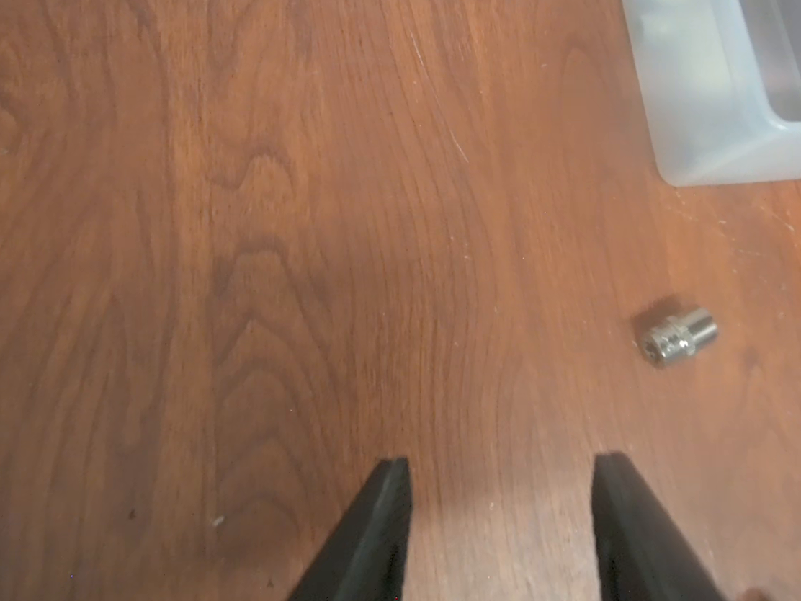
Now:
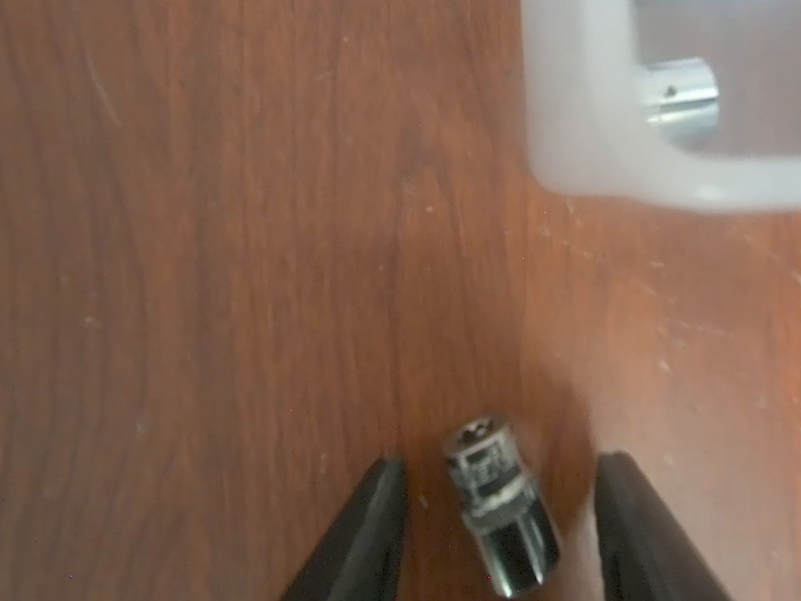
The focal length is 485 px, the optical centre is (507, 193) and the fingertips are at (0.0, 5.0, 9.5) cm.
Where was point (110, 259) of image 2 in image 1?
[472, 226]
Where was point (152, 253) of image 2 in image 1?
[491, 223]
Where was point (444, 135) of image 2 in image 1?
[617, 163]
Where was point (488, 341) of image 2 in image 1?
[652, 261]
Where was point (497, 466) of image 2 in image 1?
[680, 333]
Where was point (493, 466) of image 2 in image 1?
[679, 333]
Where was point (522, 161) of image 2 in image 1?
[656, 173]
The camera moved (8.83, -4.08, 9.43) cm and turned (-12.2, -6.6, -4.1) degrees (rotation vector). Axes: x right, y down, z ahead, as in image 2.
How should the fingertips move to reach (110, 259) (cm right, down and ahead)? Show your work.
Same point in image 1: (472, 226)
Lens distortion: small
Corrected for the turn = (472, 226) rotated by (12.2, 6.6, 4.1) degrees = (529, 122)
Parallax in x = 529 - 110 = 419 px
Pixels from centre = 529 - 507 = 22 px
Depth = (focal length · move right - pixels from centre · move ahead) / parallax = (485 · 8.83 - 22 · 9.43) / 419 = (4282.55 - 207.46) / 419 = 4075.09 / 419 = 9.7 cm
Right of the camera = (x - centre x) · depth / focal length = (110 - 507) · 9.7 / 485 = -7.9 cm
Down from the camera = (y - centre y) · depth / focal length = (259 - 193) · 9.7 / 485 = 1.3 cm
Offset = (right, down, depth) - fingertips = (-7.9, 1.3, 9.7) - (0.0, 5.0, 9.5) = (-7.9, -3.7, 0.2) cm
If I closed now, would that point be between the fingertips? no
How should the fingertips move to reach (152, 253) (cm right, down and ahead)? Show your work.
Same point in image 1: (491, 223)
Lens distortion: small
Corrected for the turn = (491, 223) rotated by (12.2, 6.6, 4.1) degrees = (549, 120)
Parallax in x = 549 - 152 = 397 px
Pixels from centre = 549 - 507 = 42 px
Depth = (focal length · move right - pixels from centre · move ahead) / parallax = (485 · 8.83 - 42 · 9.43) / 397 = (4282.55 - 396.06) / 397 = 3886.49 / 397 = 9.8 cm
Right of the camera = (x - centre x) · depth / focal length = (152 - 507) · 9.8 / 485 = -7.2 cm
Down from the camera = (y - centre y) · depth / focal length = (253 - 193) · 9.8 / 485 = 1.2 cm
Offset = (right, down, depth) - fingertips = (-7.2, 1.2, 9.8) - (0.0, 5.0, 9.5) = (-7.2, -3.8, 0.3) cm
If I closed now, would that point be between the fingertips? no
